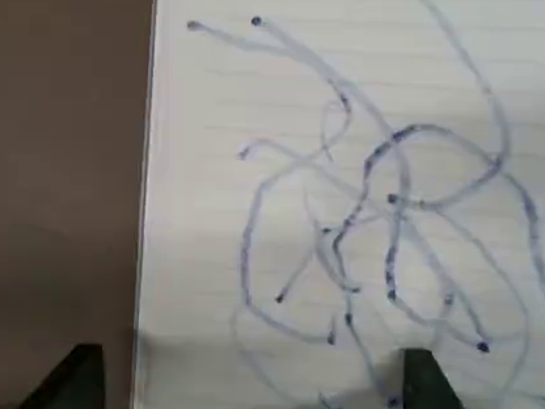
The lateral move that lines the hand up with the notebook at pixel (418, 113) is 0.045 meters to the right.
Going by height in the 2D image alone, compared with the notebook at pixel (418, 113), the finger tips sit lower.
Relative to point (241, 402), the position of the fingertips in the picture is higher.
